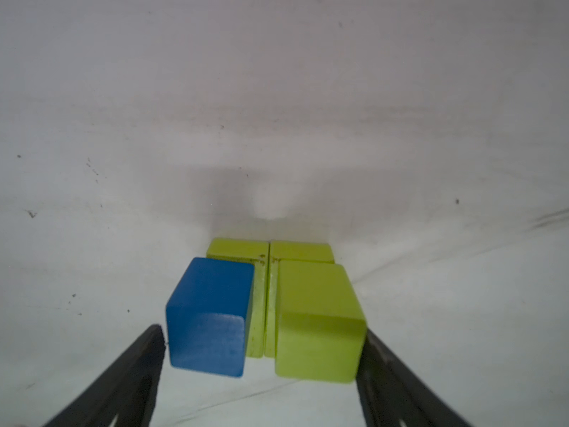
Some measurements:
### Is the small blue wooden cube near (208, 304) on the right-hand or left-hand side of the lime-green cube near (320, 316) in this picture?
left

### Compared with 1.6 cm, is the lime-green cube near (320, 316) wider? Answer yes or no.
Yes.

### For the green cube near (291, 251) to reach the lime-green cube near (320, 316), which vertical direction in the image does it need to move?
down

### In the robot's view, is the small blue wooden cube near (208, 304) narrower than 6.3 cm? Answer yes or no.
Yes.

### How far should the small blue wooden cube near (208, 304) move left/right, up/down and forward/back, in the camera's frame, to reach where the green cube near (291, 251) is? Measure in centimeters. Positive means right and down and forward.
+3.4, -1.3, +2.8

